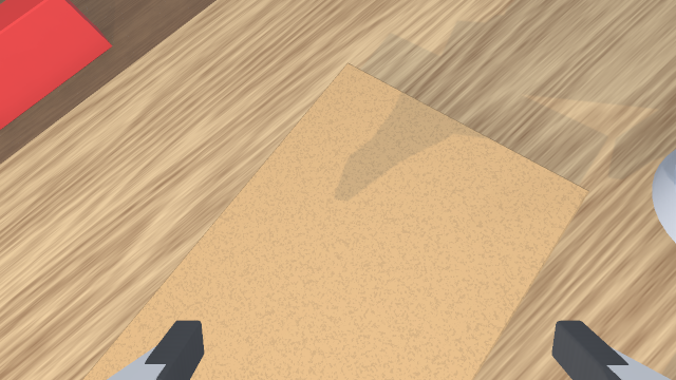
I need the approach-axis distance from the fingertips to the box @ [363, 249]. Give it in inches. 2.0 inches.
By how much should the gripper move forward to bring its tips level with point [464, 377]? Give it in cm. 2.1 centimeters.
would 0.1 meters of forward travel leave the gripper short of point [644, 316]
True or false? False.
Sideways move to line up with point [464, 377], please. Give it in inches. Right by 1.4 inches.
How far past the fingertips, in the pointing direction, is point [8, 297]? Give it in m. 0.088 meters.
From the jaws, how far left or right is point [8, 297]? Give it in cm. Left by 19.7 centimeters.
